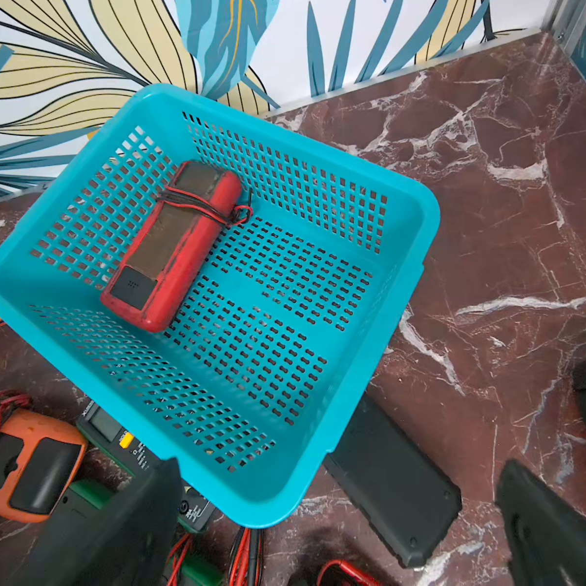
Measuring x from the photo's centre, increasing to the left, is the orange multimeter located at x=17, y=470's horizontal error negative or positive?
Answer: positive
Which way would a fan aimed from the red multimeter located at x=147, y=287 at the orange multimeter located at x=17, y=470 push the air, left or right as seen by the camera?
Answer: left
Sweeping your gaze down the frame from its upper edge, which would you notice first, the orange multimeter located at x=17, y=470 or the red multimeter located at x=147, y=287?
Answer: the red multimeter
